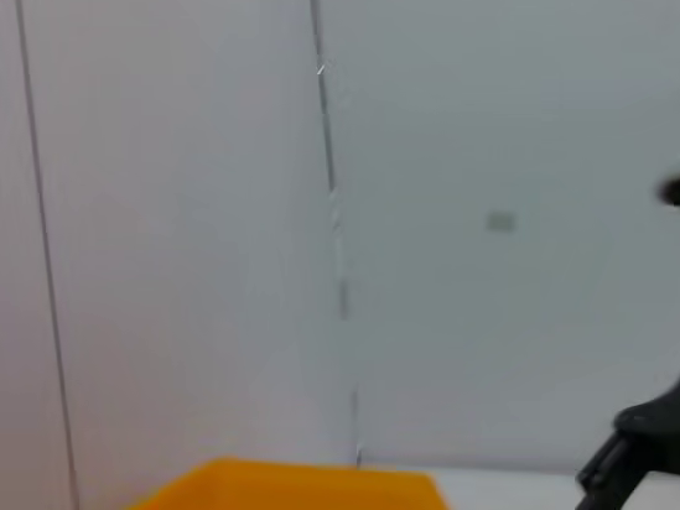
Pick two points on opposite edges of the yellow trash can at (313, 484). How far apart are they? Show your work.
True span ~ 18.6 cm
Endpoints: (171, 484), (432, 484)
Apparent span = 432 - 171 = 261 px
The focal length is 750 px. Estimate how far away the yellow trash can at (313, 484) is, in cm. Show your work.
Depth = focal length * true span / apparent span = 750 * 18.6 / 261 = 53.4 cm
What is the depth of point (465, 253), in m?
0.81
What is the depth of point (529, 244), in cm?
78.3
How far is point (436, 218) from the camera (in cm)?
82.0
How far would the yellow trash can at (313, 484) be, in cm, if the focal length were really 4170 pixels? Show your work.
Depth = focal length * true span / apparent span = 4170 * 18.6 / 261 = 297.2 cm
